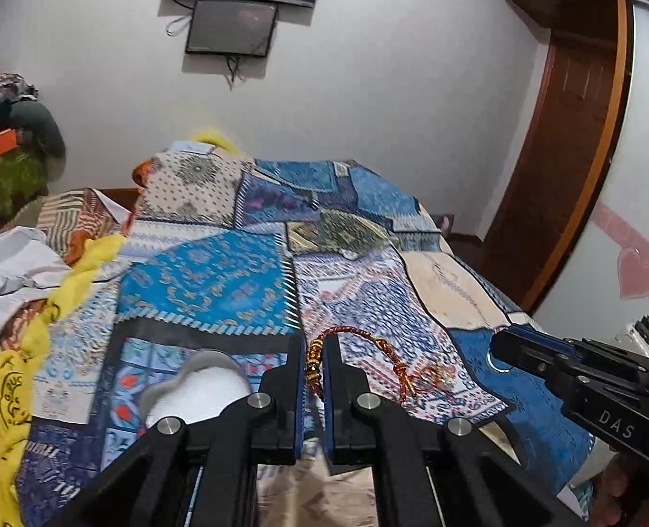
How far from the camera would you say point (409,114) is?
1.511 m
Who's farther from the camera here, point (498,306) or point (253,319)?
point (498,306)
Next, the distance between point (253,319) and point (268,347).
0.044 m
Is point (360,107) more distant from the camera than 2.4 m?
no
I need the depth offset of point (115,79) relative to point (264,355), please.
0.664 m
